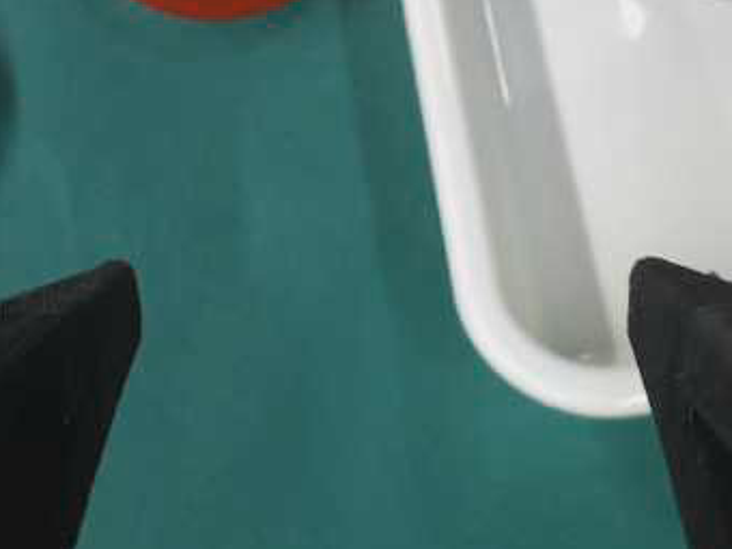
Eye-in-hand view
The distance from the camera to the surface at x=636, y=179 comes out to 35.7 cm.
The camera sees the surface at x=412, y=395 at a depth of 32.9 cm.
In camera coordinates, the surface at x=95, y=319 has a depth of 14.2 cm.
The distance from the camera to the surface at x=500, y=233 comes out to 32.7 cm.
By my estimate, the surface at x=588, y=440 is 32.5 cm from the camera.
The z-distance from the camera to the surface at x=179, y=13 is 37.3 cm.
